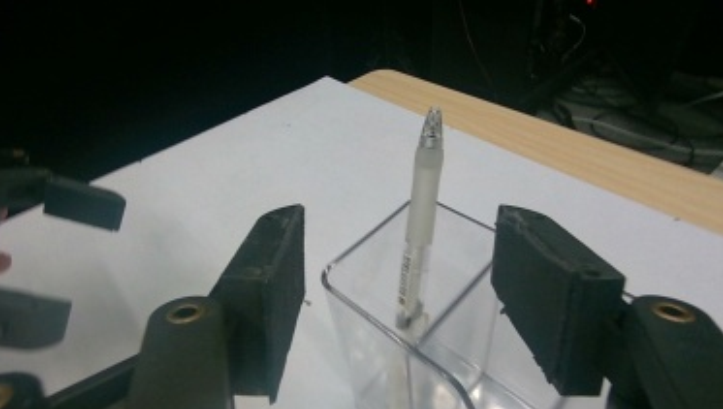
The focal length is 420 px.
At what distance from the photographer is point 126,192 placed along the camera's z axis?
0.380 metres

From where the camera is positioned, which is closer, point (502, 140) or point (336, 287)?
point (336, 287)

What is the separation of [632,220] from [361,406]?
0.735 ft

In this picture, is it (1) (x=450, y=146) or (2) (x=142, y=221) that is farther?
(1) (x=450, y=146)

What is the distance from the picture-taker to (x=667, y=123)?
147.9 centimetres

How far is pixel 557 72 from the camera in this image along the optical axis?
1640 mm

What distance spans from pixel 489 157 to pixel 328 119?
6.77 inches

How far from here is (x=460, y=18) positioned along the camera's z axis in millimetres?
1372

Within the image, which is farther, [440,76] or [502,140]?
[440,76]

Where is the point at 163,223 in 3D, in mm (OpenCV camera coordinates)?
(-161, 16, 341)

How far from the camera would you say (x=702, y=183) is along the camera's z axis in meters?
0.329

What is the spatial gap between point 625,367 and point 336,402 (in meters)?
0.175

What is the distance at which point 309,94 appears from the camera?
495 millimetres

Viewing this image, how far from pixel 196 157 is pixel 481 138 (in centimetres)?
27.7

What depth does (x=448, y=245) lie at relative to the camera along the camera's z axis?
174mm

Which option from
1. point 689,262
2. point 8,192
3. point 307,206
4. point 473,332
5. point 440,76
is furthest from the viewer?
point 440,76

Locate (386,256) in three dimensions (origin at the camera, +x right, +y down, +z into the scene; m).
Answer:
(0.010, 0.021, 0.169)

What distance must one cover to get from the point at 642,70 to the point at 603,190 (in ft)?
4.771

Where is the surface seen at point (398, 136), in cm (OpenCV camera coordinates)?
(3.5, -6.4, 40.2)

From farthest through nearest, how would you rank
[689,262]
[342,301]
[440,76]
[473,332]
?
1. [440,76]
2. [689,262]
3. [473,332]
4. [342,301]

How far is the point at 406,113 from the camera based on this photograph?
1.416 feet

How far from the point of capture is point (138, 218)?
1.149 feet

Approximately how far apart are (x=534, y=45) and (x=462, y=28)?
0.862ft
